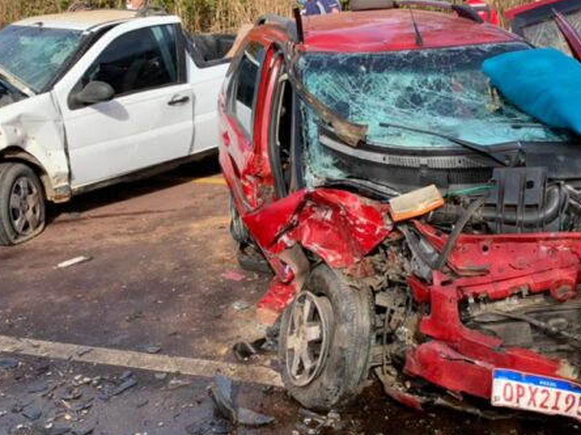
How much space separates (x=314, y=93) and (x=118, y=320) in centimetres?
207

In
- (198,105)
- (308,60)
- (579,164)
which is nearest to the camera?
(579,164)

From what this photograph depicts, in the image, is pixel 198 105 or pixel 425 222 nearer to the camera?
pixel 425 222

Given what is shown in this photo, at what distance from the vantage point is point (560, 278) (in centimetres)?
345

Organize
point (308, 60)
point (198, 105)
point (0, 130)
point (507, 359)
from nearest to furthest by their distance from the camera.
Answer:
point (507, 359) → point (308, 60) → point (0, 130) → point (198, 105)

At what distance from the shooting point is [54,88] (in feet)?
24.5

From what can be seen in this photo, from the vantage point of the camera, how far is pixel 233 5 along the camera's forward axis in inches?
611

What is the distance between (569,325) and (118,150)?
5329mm

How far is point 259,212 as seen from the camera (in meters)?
4.48

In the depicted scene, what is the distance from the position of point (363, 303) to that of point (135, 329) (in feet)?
6.69

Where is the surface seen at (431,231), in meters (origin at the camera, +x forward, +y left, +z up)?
(3.73, -0.63, -0.06)

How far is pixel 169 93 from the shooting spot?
8251mm

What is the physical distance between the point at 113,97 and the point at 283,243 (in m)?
3.84

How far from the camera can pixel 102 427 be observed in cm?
420

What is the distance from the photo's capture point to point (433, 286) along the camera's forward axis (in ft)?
11.6

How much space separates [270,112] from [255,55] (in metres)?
0.96

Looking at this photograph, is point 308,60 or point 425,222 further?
point 308,60

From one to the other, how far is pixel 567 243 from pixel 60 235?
17.0 ft

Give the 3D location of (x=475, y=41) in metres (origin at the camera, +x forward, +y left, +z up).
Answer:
(5.17, -1.15, 1.09)

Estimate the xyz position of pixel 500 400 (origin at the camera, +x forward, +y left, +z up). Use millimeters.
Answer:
(3381, -868, -754)

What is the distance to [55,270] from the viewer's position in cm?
664

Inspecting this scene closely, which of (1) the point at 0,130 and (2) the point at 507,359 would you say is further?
(1) the point at 0,130

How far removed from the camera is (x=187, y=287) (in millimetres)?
6058
